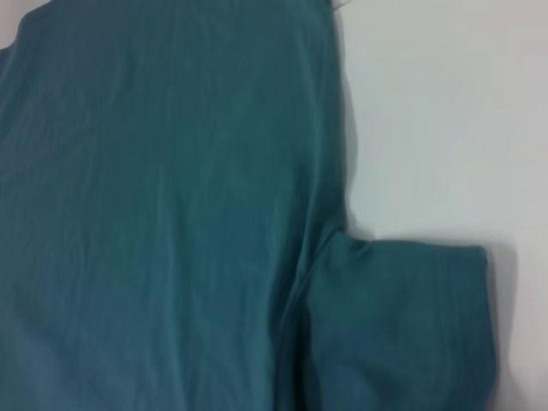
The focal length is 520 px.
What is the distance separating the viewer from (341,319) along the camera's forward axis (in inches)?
10.03

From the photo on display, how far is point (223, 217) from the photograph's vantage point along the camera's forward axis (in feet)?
1.092

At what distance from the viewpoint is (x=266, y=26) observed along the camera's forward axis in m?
0.377

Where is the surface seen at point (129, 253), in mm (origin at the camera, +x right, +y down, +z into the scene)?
(-110, 33, 381)

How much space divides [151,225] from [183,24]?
0.187 meters

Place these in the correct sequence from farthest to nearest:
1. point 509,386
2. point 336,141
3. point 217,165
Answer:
point 217,165 → point 336,141 → point 509,386

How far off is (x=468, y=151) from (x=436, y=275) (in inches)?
2.43

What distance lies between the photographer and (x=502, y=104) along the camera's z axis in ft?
0.807

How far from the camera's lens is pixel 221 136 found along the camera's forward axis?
0.364 metres

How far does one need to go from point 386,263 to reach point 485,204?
52 millimetres

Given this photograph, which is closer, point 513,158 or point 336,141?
point 513,158

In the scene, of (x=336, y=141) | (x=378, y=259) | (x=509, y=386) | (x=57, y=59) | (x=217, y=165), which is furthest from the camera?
(x=57, y=59)

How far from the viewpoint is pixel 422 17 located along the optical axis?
0.962ft

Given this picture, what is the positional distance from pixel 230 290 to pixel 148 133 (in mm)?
179

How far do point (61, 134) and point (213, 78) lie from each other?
0.211 m

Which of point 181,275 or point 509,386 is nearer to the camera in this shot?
point 509,386

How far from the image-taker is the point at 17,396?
0.404 m

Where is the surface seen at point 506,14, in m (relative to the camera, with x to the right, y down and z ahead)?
(0.113, -0.096, 0.261)

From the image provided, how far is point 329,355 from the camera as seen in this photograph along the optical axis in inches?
9.94

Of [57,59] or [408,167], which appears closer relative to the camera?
[408,167]

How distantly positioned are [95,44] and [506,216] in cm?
46.5

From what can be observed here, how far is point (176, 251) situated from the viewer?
1.144ft

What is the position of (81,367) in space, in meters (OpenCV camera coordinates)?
(-0.139, 0.112, 0.367)
